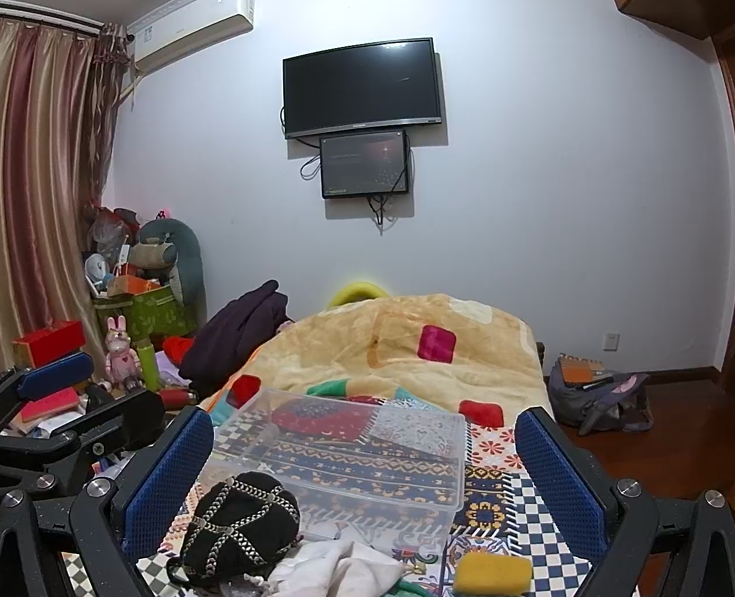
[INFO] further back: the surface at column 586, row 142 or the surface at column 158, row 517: the surface at column 586, row 142
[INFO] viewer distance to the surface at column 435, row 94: 4.4 feet
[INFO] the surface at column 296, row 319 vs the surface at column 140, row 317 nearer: the surface at column 140, row 317
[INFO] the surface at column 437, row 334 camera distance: 2.7 feet
